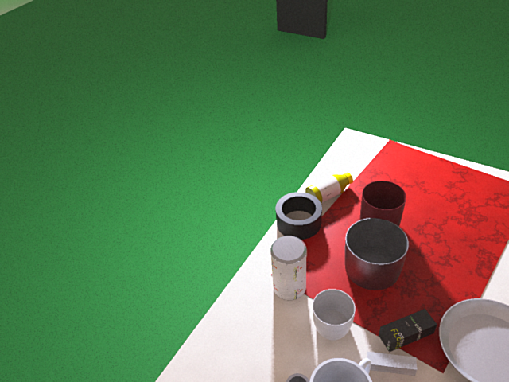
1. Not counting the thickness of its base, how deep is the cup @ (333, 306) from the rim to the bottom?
~57 mm
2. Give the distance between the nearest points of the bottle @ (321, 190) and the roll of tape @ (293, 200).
~8 mm
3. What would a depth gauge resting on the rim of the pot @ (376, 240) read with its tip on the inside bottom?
~82 mm
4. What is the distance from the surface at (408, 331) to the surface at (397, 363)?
~60 mm
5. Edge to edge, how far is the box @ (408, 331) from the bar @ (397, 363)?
~14 mm
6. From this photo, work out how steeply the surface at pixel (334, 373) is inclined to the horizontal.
~90 degrees
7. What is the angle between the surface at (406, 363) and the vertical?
~90 degrees
